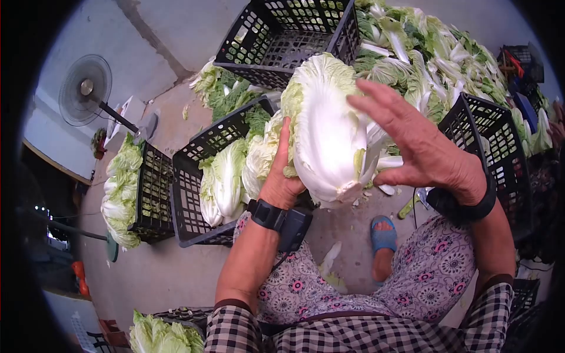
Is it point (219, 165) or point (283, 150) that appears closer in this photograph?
point (283, 150)

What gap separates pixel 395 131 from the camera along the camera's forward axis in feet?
0.501

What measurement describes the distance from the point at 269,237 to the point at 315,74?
0.279 meters

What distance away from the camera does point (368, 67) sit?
0.560 metres

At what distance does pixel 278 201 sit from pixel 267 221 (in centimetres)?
3.4

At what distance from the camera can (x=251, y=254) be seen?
0.818 ft

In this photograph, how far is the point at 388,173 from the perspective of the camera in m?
0.194

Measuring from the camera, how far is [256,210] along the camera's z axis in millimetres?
265

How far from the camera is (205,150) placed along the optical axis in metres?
0.608

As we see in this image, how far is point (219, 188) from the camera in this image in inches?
22.38

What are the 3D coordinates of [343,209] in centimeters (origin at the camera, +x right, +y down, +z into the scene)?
(16.4, 10.5, 62.6)

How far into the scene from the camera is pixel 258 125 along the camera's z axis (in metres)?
0.514

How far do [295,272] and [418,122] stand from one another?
0.312 m

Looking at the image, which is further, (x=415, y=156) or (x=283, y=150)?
(x=283, y=150)

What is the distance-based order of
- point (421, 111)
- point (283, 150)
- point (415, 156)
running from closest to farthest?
point (415, 156), point (283, 150), point (421, 111)

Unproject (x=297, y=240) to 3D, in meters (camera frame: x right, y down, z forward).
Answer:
(0.000, 0.088, 0.254)

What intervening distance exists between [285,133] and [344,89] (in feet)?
0.354

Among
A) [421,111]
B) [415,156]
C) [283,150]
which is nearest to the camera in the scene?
[415,156]

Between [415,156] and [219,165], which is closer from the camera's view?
[415,156]

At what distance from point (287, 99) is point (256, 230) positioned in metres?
0.214

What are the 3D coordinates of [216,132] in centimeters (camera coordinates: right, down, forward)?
(-27.7, -16.3, 55.7)

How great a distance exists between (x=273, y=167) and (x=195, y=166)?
0.535 meters

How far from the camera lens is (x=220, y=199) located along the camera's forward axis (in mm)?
558
